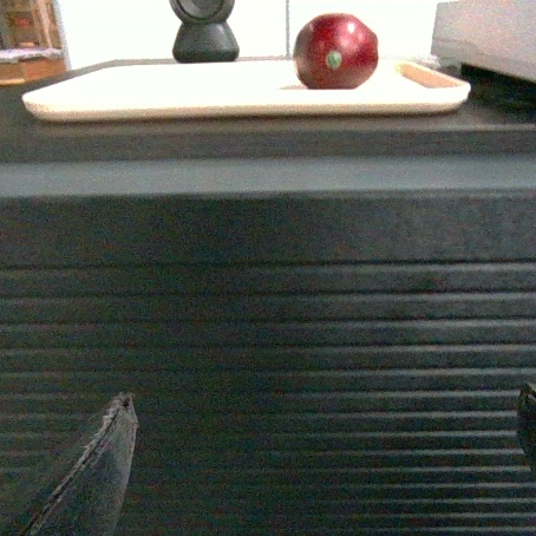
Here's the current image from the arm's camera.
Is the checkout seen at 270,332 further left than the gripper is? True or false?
True.
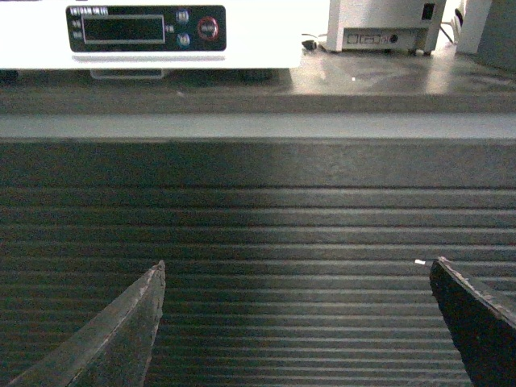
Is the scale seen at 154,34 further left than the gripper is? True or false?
True.
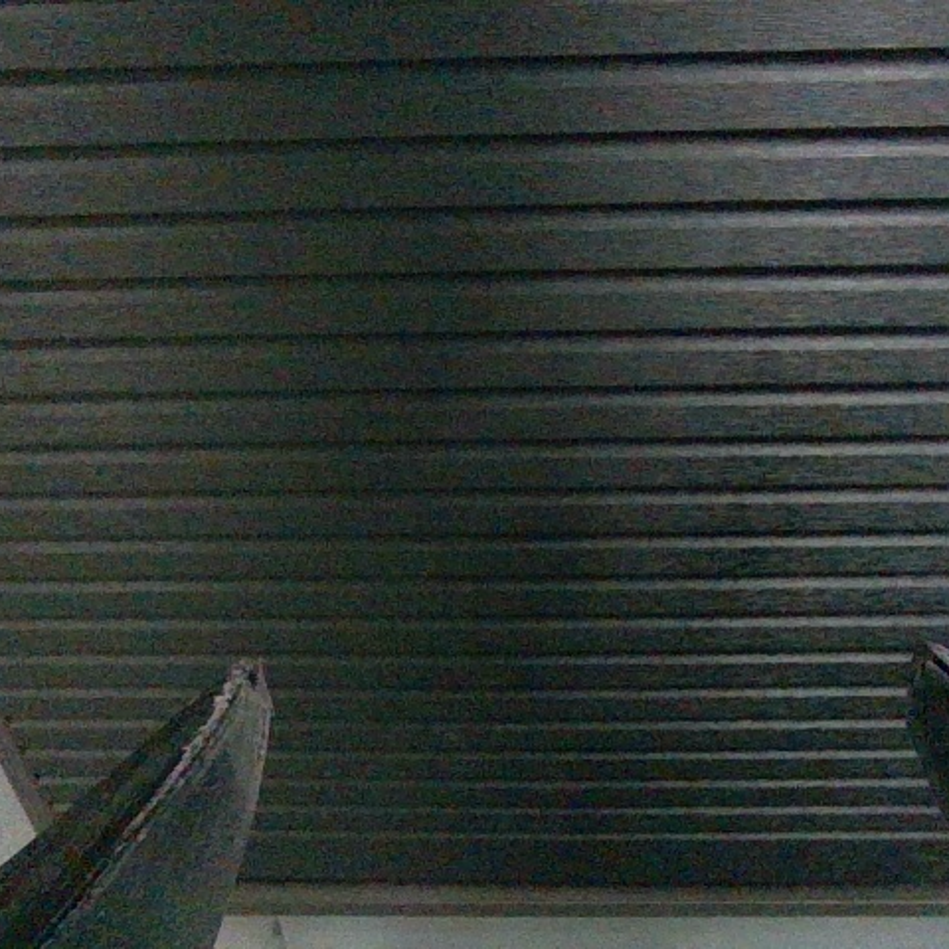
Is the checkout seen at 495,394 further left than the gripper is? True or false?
True.
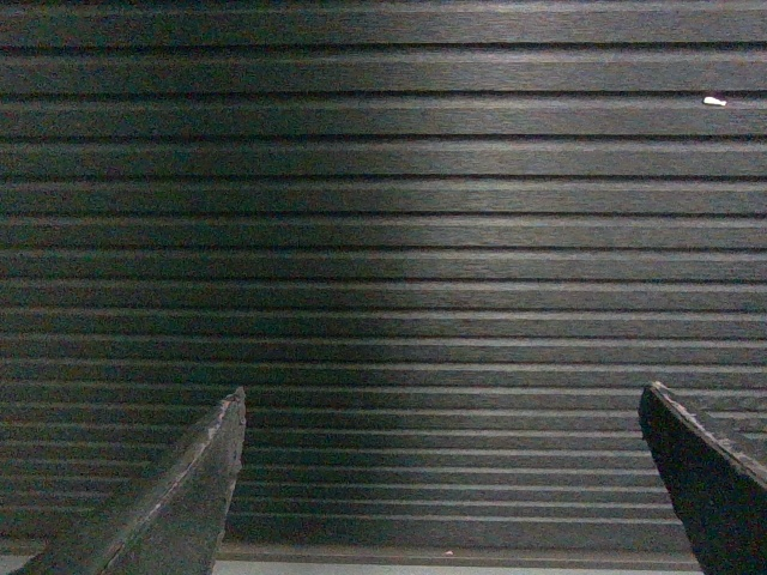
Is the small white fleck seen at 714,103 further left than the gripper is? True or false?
False.
